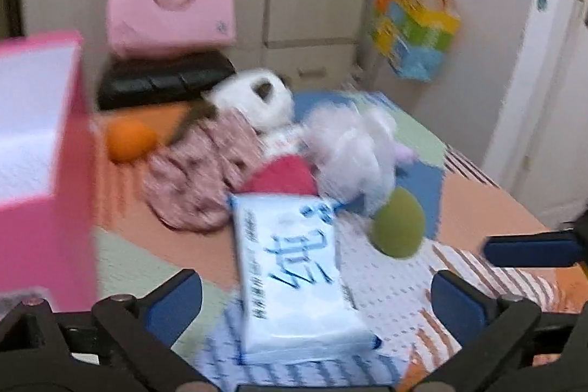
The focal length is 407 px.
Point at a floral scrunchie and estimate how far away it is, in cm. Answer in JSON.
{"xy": [200, 177], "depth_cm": 29.8}
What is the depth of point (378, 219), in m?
0.298
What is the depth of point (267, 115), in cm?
36.5
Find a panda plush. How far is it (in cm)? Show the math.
Pixel: (254, 101)
Edge pixels: (222, 81), (294, 115)
Size in the image = √((294 - 222)² + (115 - 81)²) = 80 px
Actual size ≈ 7.7 cm
Depth = focal length · actual size / size in the image = 407 · 7.7 / 80 = 39.2 cm
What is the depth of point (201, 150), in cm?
31.8
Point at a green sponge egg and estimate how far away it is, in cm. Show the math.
Pixel: (398, 225)
Edge pixels: (381, 252), (418, 203)
Size in the image = √((418 - 381)² + (252 - 203)²) = 61 px
Actual size ≈ 4.6 cm
Depth = focal length · actual size / size in the image = 407 · 4.6 / 61 = 30.7 cm
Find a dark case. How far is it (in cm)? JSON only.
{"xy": [167, 79], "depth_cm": 89.4}
